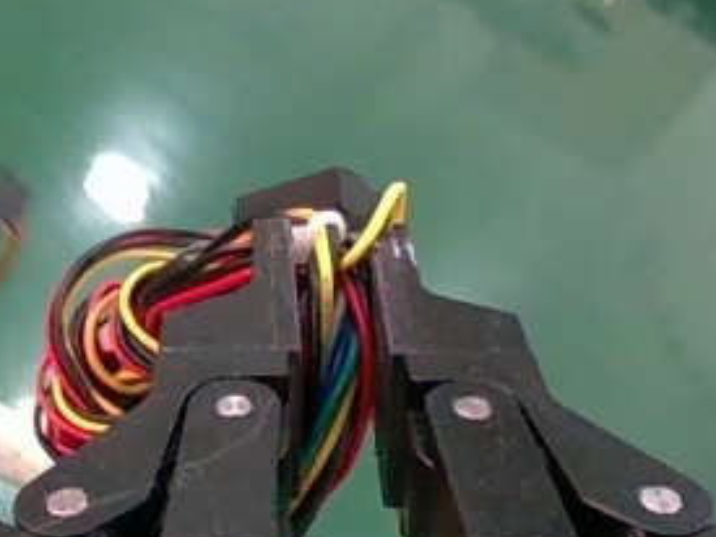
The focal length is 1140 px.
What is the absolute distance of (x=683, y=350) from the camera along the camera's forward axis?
359.0 centimetres

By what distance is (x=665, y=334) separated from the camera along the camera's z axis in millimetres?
3593

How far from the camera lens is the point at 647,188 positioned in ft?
14.561

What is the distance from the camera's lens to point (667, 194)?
4528 millimetres

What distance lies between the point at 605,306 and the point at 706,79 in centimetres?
306.7

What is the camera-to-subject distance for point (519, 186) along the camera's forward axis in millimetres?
3786

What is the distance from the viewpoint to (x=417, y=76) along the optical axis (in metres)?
3.936

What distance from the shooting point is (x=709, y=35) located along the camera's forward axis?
693.2 centimetres

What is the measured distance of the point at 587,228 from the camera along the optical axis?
384.3 cm

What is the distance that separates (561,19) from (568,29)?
0.096m

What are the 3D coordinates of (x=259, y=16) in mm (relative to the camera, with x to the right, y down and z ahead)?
(-318, -787, 3540)

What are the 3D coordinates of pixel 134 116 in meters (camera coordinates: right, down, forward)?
(-0.550, -0.370, 2.722)

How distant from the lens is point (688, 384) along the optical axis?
3.426m

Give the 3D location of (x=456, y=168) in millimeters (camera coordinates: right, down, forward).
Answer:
(298, -313, 3590)
